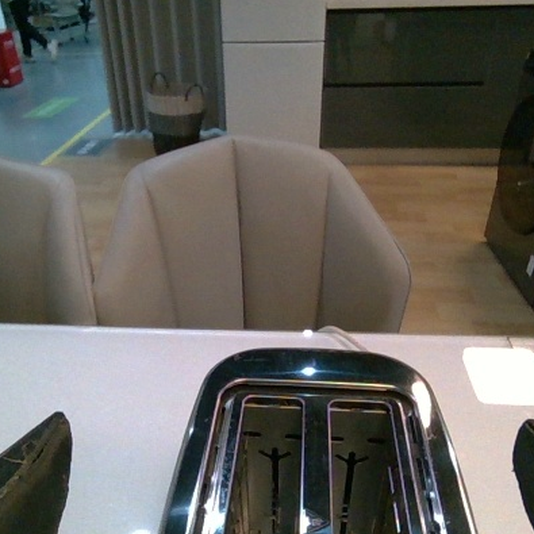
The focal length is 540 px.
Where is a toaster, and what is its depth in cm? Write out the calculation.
Pixel: (315, 511)
Edge pixels: (171, 490), (464, 490)
Apparent span = 464 − 171 = 293 px
True span ≈ 15.1 cm
Distance = focal length × true span / apparent span = 540 × 15.1 / 293 = 27.8 cm
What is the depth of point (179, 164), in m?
0.850
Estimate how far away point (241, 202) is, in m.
0.890
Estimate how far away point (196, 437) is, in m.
0.313
